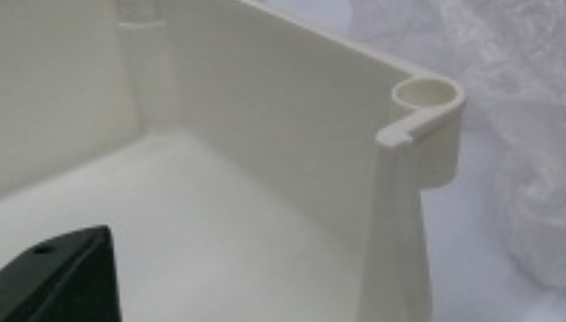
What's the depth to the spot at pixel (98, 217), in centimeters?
26 cm
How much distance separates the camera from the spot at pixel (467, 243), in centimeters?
23 cm
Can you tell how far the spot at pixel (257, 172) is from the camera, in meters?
0.26 m
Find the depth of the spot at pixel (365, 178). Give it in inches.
8 in
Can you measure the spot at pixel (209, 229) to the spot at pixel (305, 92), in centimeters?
7 cm
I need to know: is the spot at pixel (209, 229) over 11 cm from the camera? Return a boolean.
true
